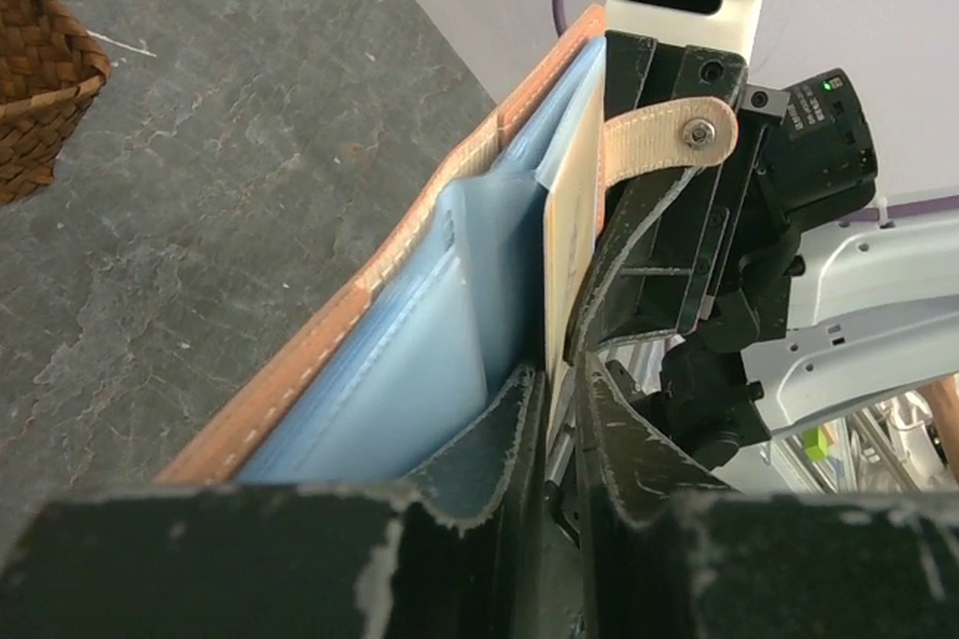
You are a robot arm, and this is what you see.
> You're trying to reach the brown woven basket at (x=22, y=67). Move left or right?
left
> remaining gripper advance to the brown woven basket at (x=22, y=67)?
about 16.5 cm
